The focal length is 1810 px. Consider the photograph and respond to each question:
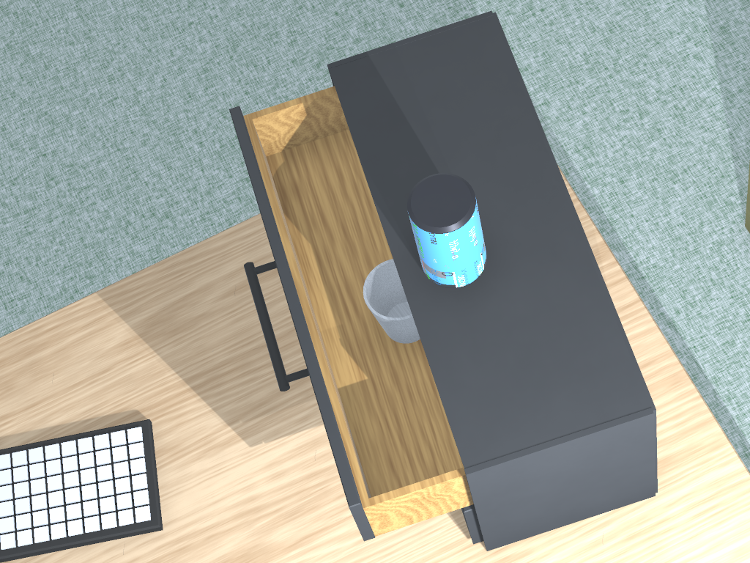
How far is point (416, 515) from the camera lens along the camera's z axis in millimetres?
1800

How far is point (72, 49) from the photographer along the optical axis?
10.259 feet

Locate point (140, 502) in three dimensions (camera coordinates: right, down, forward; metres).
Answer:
(-0.256, 0.241, 1.977)

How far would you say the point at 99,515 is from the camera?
1980 mm

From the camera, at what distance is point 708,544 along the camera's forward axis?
6.171ft

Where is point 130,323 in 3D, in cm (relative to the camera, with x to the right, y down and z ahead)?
(-28.5, 4.9, 210.1)

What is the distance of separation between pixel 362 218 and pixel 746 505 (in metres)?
0.51

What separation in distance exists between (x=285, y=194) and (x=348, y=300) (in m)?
0.16

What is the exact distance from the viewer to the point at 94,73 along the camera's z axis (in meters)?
3.10

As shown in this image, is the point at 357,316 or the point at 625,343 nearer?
the point at 625,343

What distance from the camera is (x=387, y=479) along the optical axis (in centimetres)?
184.0

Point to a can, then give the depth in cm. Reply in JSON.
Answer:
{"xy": [447, 229], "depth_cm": 170.5}

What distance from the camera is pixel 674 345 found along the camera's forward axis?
8.886 feet

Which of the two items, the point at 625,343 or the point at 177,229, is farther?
the point at 177,229

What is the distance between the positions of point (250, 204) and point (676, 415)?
3.754 feet

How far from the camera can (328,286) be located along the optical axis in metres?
1.95

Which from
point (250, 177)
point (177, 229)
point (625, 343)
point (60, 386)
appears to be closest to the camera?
point (625, 343)

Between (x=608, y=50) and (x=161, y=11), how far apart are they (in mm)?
777
